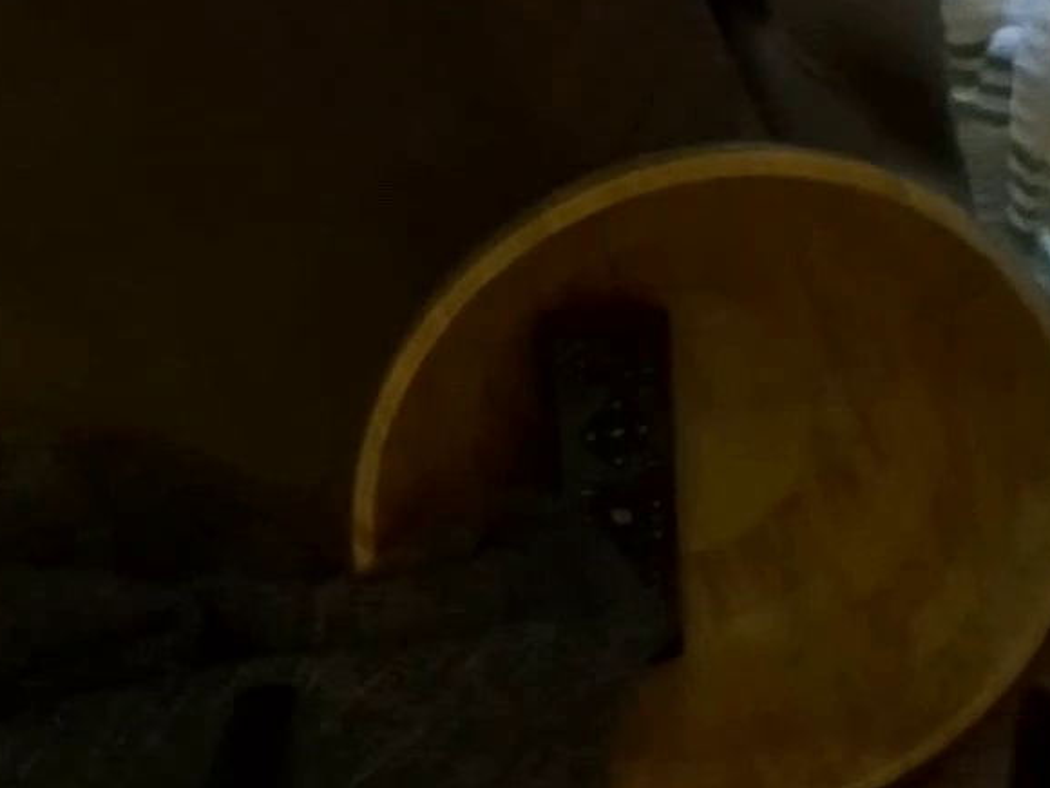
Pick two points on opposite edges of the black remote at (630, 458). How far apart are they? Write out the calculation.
Real size ≈ 5.3 cm
Edges: (555, 462), (675, 457)
Size in the image = √((675 - 555)² + (462 - 457)²) = 120 px
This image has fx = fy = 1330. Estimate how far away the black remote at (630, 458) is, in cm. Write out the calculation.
Distance = focal length × real size / size in the image = 1330 × 5.3 / 120 = 58.7 cm
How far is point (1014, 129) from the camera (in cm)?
43.3
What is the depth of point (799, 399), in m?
0.59
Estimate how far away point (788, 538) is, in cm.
61.0
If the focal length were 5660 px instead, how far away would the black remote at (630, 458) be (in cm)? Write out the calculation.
Distance = focal length × real size / size in the image = 5660 × 5.3 / 120 = 250.0 cm
